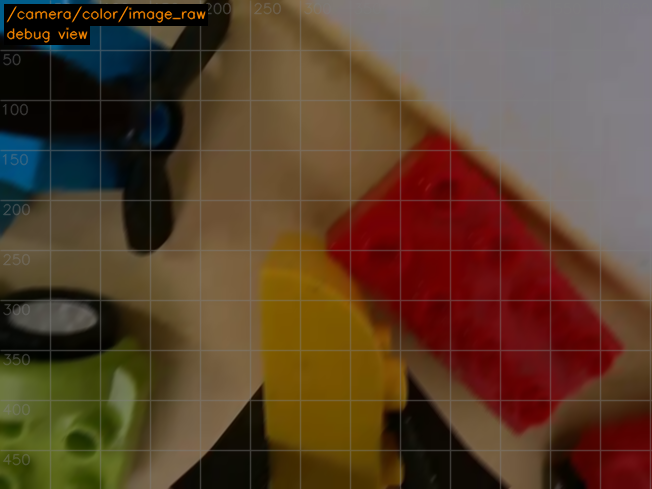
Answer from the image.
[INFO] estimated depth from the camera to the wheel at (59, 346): 3.6 in
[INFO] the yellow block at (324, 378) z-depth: 2.6 in
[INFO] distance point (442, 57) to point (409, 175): 1.3 in
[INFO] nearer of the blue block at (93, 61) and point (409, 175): The blue block at (93, 61)
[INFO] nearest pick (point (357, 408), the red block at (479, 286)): Point (357, 408)
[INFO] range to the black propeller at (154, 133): 3.2 in
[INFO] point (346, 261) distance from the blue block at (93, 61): 2.3 in
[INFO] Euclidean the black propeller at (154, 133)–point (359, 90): 1.9 in
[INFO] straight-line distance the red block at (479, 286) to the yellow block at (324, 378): 1.8 in
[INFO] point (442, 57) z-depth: 3.8 in
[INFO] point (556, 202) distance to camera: 4.1 in
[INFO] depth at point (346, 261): 3.5 in
